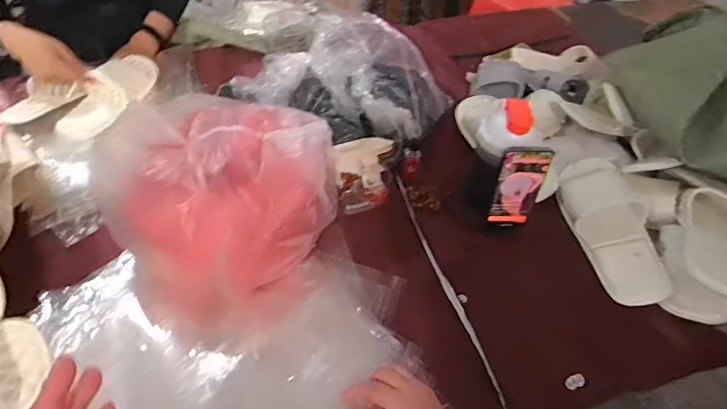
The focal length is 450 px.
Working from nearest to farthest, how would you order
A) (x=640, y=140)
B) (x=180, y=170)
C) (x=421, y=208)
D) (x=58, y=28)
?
(x=180, y=170) < (x=421, y=208) < (x=640, y=140) < (x=58, y=28)

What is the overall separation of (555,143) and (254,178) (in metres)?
0.617

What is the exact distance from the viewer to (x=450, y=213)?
31.20 inches

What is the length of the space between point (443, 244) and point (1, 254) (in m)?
0.698

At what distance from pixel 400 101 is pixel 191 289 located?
0.484 meters

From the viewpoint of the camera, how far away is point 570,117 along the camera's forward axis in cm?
91.1

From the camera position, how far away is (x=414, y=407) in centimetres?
51.6

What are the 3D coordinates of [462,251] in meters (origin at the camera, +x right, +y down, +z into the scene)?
(0.164, 0.078, 0.748)

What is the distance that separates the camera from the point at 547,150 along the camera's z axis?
0.677 m

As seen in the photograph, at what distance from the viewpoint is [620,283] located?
711 mm

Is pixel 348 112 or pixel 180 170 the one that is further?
pixel 348 112

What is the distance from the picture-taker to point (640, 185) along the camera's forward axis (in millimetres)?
834

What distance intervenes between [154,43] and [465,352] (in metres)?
0.994

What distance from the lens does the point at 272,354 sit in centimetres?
58.0

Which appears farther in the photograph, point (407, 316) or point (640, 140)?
point (640, 140)

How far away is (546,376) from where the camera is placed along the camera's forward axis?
618 millimetres

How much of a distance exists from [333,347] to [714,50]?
0.792 metres

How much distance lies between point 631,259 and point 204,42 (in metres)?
1.015

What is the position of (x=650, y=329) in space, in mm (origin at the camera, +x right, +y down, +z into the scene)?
(424, 185, 664)

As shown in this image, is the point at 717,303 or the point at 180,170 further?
the point at 717,303

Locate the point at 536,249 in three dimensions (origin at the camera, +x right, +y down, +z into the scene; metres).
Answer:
(0.290, 0.075, 0.752)

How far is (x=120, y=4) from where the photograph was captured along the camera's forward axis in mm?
1070

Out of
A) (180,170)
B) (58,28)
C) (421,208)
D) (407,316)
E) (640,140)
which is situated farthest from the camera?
(58,28)
